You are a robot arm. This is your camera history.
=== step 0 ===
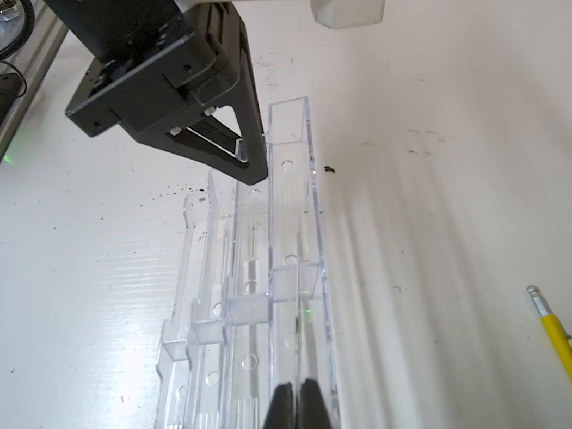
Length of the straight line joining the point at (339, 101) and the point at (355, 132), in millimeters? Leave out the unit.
43
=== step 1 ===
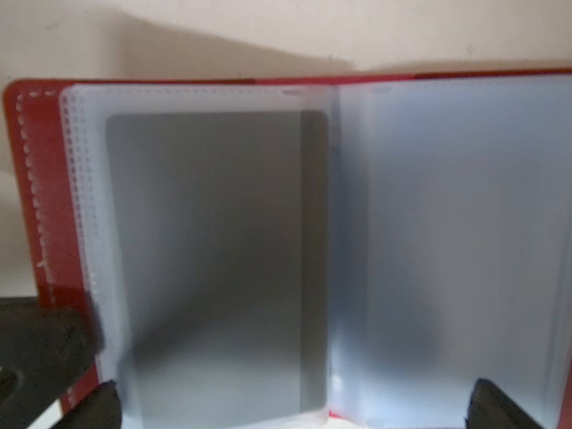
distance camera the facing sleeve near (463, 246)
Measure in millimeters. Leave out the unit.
94
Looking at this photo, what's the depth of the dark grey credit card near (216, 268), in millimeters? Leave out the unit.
92
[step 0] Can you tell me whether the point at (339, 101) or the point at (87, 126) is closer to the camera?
point at (87, 126)
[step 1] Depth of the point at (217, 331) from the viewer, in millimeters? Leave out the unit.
97
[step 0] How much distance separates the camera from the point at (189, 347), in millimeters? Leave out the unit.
267
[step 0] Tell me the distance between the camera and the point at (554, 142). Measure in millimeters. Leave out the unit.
321
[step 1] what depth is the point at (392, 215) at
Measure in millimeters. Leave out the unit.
93
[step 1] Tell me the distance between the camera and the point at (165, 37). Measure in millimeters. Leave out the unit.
100
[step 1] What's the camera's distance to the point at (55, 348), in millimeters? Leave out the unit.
91
